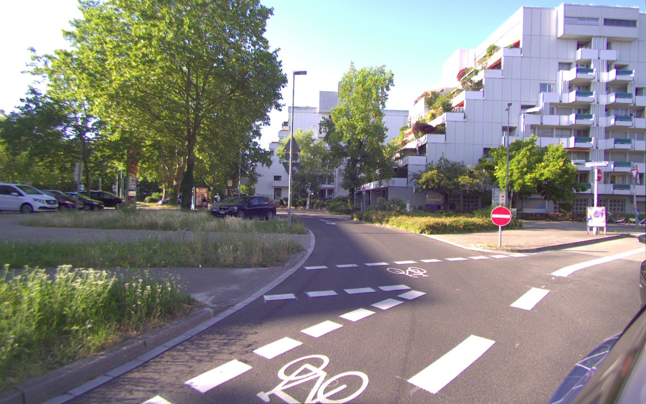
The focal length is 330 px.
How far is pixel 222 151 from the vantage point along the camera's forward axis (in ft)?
85.3

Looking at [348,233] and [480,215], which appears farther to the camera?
[480,215]

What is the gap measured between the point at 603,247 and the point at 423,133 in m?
34.2

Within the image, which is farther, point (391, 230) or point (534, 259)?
point (391, 230)

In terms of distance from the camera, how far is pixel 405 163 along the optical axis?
46.2 m

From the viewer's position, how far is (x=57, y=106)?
83.5 feet

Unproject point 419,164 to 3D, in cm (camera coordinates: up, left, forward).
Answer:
(409, -1268, 4211)

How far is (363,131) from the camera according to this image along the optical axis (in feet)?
118

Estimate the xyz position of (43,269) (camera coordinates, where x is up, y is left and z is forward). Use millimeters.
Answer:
(-1218, 4877, 5913)

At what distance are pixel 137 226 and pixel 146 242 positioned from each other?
6.68 metres

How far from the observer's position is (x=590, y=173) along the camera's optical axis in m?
43.0

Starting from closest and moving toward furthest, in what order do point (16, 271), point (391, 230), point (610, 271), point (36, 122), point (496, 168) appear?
point (16, 271) < point (610, 271) < point (391, 230) < point (36, 122) < point (496, 168)

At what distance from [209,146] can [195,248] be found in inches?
991

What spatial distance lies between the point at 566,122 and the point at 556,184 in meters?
12.7

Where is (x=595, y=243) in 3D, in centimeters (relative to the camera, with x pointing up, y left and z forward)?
(-155, -987, 1192)

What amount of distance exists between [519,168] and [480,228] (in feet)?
69.2

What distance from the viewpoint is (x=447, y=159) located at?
138 feet

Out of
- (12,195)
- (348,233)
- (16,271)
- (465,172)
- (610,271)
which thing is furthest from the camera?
(465,172)

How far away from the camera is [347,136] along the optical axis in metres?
36.4

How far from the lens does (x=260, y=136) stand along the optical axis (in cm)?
5967

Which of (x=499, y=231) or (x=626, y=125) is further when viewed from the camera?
(x=626, y=125)

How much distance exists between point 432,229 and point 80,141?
3032 centimetres

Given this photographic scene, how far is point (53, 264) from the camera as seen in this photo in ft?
20.7
